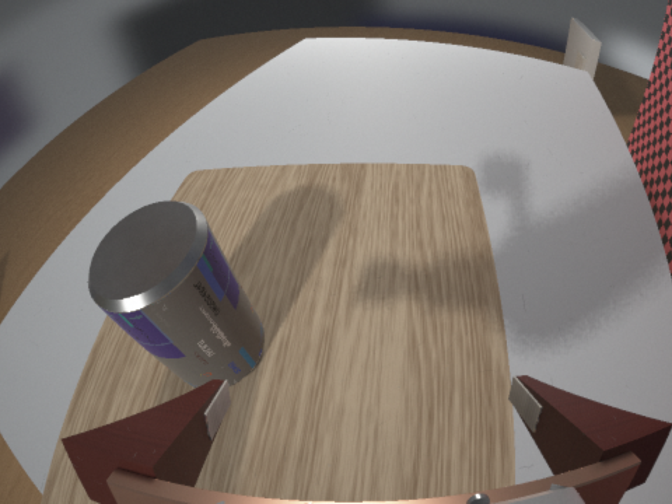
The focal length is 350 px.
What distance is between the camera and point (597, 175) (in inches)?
12.44

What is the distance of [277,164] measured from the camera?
382mm

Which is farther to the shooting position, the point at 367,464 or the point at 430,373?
the point at 430,373

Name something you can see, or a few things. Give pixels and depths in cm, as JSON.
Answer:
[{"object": "can", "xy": [177, 294], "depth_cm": 14.6}]

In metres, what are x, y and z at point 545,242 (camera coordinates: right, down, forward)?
(0.180, -0.008, 0.266)

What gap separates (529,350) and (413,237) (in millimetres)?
131

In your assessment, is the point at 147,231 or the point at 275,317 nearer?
the point at 147,231

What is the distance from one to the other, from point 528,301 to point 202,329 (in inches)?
8.71

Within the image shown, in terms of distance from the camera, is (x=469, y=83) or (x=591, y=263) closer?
(x=591, y=263)

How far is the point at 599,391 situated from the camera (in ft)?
0.582

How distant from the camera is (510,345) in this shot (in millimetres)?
214

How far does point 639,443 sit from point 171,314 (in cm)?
18.2

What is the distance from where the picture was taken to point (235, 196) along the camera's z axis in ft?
1.155

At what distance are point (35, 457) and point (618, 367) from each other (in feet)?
1.513

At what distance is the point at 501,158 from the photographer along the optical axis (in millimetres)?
347

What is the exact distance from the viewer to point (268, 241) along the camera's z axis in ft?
0.996

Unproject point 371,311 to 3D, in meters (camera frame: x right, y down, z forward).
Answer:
(0.025, 0.042, 0.246)

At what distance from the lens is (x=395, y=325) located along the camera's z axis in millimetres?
236
